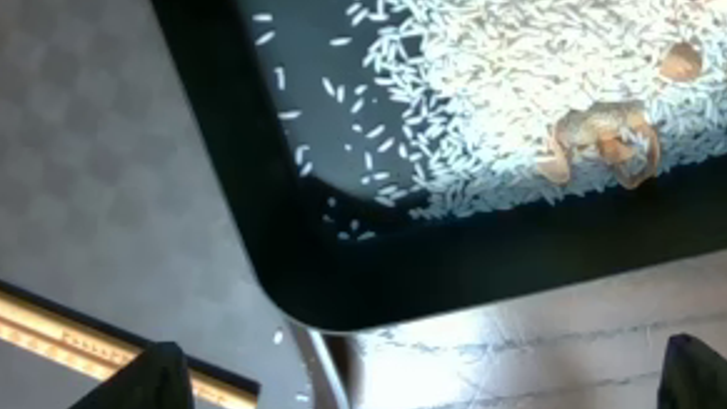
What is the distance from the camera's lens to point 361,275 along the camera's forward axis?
0.271 m

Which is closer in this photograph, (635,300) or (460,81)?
(460,81)

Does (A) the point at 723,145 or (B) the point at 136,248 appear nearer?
(A) the point at 723,145

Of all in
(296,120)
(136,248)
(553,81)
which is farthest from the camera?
(136,248)

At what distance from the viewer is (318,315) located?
0.251 m

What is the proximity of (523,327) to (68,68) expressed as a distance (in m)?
0.178

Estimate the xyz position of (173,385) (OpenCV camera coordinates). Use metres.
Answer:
(-0.021, 0.020, 0.095)

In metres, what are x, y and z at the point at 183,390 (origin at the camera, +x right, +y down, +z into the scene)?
(-0.021, 0.022, 0.099)

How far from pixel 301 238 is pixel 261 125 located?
0.040m

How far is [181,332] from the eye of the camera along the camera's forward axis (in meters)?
0.302

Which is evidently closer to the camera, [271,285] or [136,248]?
[271,285]

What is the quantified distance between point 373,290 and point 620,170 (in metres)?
0.088

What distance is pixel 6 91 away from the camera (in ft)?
0.887

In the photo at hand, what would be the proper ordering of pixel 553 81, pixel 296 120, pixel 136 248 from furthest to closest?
1. pixel 136 248
2. pixel 296 120
3. pixel 553 81

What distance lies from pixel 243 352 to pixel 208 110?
4.04 inches

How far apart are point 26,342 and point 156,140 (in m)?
0.097

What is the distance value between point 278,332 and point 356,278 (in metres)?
0.044

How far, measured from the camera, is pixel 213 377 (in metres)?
0.309

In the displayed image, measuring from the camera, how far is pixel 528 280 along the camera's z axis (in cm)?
24.8

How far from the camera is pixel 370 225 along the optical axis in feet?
0.909

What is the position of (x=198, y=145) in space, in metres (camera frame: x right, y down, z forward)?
(-0.054, -0.020, 0.271)

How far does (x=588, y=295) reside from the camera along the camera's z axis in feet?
0.927

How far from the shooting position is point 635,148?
250 mm
